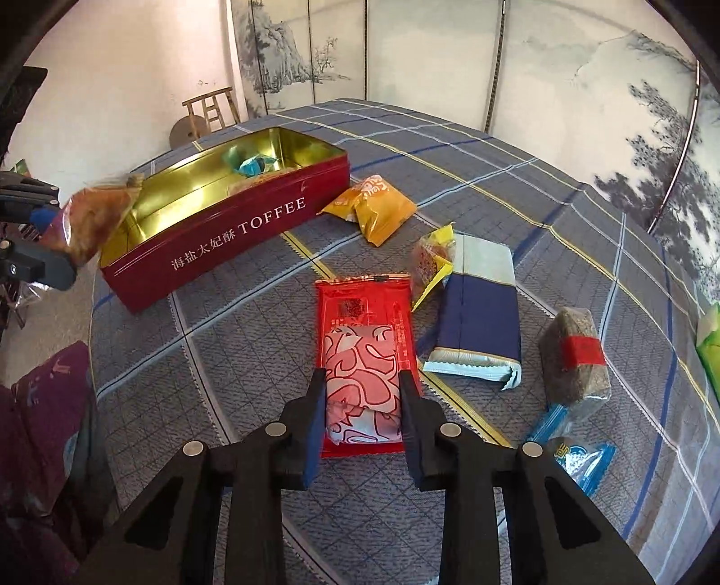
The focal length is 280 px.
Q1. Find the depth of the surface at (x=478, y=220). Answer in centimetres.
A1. 24.5

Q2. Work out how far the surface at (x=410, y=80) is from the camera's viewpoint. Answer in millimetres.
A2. 648

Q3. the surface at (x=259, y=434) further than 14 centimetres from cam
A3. no

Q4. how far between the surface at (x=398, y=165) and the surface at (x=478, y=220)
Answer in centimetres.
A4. 13.7

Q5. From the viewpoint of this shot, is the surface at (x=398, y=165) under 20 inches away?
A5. yes

